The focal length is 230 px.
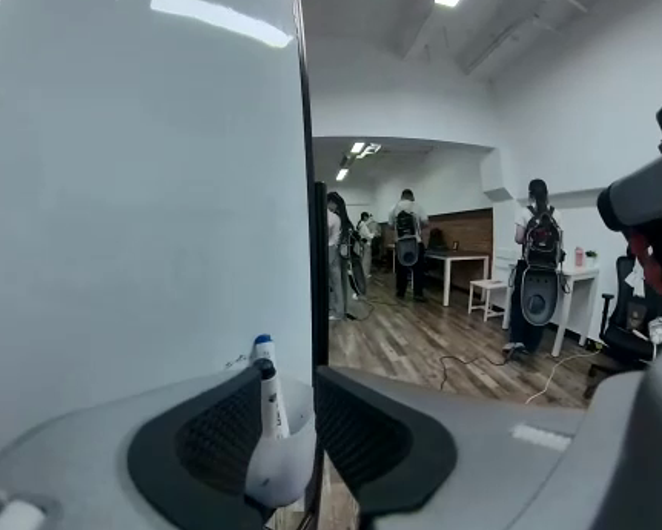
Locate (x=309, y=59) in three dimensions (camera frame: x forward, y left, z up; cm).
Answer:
(217.2, 15.6, 243.3)

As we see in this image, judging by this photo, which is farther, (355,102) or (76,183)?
(355,102)

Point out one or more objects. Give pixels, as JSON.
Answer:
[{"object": "marker", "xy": [272, 401]}]

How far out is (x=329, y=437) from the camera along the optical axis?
0.092 m

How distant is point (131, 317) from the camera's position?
9.5 cm

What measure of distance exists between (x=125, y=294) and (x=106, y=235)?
3.2 centimetres

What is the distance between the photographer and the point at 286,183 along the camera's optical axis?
0.853 feet

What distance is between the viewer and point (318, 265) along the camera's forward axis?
35.0 cm

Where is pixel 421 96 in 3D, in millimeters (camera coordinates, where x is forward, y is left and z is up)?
(2411, -1179, 2022)

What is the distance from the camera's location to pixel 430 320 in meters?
2.891

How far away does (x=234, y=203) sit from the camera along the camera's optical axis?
0.174 metres

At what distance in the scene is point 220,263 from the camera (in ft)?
0.532

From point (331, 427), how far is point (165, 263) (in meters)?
0.126

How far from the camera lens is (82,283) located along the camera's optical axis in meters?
0.070

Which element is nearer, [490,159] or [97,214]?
[97,214]

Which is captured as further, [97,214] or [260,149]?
[260,149]

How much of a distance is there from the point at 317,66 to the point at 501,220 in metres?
3.038

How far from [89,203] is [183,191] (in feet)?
0.199
